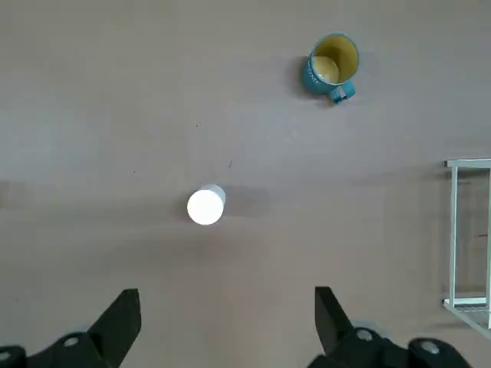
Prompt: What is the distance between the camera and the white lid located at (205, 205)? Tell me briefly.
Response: The camera is separated from the white lid located at (205, 205) by 0.478 meters.

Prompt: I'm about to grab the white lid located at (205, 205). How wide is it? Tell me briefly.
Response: Edge to edge, the white lid located at (205, 205) spans 0.058 meters.

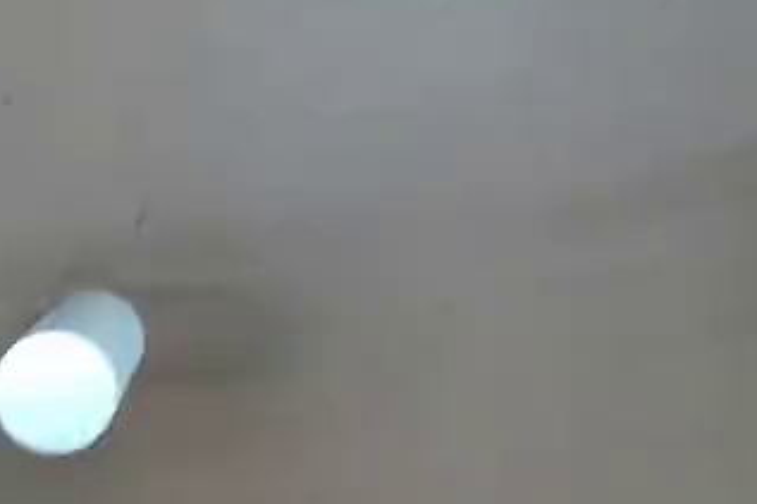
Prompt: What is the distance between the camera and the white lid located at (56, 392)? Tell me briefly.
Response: The camera is separated from the white lid located at (56, 392) by 0.424 meters.

